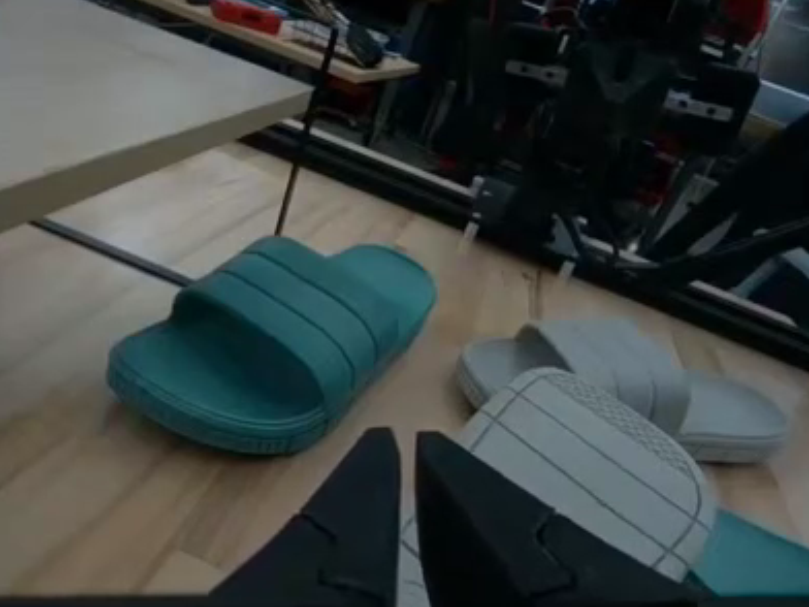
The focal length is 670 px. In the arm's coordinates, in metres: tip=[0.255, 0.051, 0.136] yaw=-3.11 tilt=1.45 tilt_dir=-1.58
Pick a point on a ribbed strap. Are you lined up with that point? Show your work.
Ribbed strap: at (298, 318)
Spot straight below the gripper: below the image
Gap right in the image: about -0.009 m
Gap up in the image: about 0.222 m
Image right, in the arm's axes = (cos(yaw), sin(yaw)) = (cos(-3.11), sin(-3.11)) = (-1.000, -0.032)
Image up, in the arm's axes = (-sin(yaw), cos(yaw)) = (0.032, -1.000)
Move = gap right * image right + gap up * image up = -0.009 * (-1.000, -0.032) + 0.222 * (0.032, -1.000) = (0.016, -0.222) m
Goal = tip + move = (0.255, 0.051) + (0.016, -0.222) = (0.271, -0.171) m
Length of the move = sqrt(0.016^2 + (-0.222)^2) = 0.223 m
Lined up (within 0.02 m)? 0.223 >= 0.02, so no
